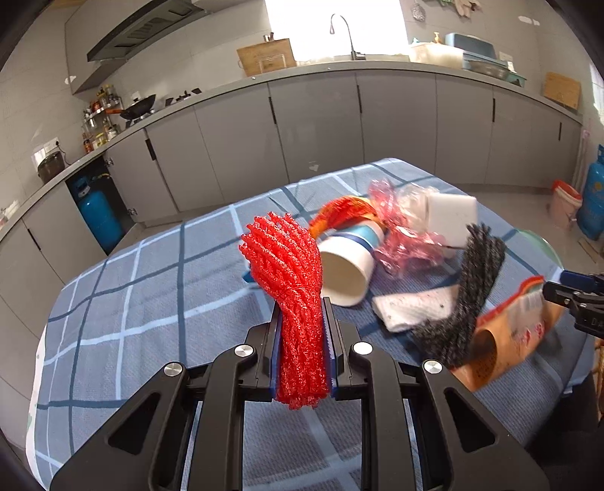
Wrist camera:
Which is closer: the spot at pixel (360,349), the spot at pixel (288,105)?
spot at pixel (360,349)

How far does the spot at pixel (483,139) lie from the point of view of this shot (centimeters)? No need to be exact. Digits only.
93

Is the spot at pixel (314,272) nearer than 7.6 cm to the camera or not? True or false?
False

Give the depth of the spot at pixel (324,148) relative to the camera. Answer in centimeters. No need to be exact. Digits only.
114

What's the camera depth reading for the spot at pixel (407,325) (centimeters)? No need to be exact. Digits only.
18

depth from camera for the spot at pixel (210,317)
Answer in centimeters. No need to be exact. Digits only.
25

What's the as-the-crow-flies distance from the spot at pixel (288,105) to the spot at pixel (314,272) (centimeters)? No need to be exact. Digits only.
113

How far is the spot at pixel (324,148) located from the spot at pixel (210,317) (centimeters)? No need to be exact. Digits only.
110

